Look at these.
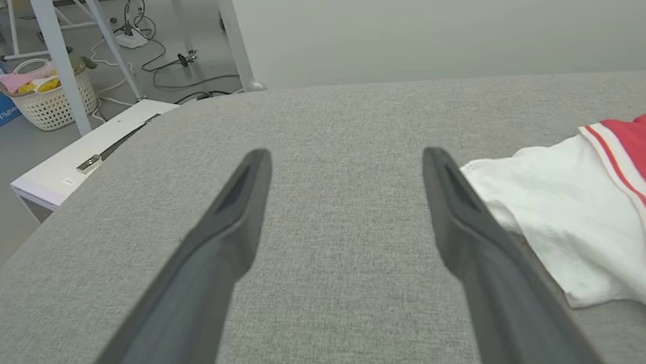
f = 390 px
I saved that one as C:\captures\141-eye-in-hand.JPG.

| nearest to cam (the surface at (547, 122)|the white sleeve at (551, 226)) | white sleeve at (551, 226) |
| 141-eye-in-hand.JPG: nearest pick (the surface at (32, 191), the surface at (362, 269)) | surface at (362, 269) |
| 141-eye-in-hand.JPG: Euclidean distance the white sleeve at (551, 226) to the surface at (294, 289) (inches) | 5.8 |
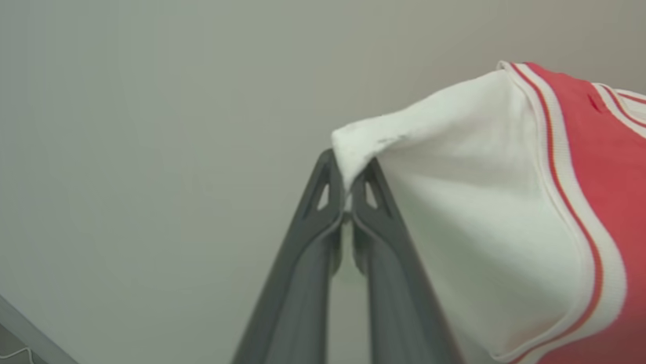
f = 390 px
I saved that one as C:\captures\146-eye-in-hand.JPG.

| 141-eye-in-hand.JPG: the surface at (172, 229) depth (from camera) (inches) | 11.3 |
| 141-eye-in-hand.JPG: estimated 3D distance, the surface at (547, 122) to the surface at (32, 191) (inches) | 31.9 |
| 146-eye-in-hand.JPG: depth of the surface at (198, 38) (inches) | 11.5 |
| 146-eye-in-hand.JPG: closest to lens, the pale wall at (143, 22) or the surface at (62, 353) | pale wall at (143, 22) |
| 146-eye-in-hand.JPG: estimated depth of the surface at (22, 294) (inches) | 11.5 |
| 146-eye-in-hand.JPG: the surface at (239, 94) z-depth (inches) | 12.3 |
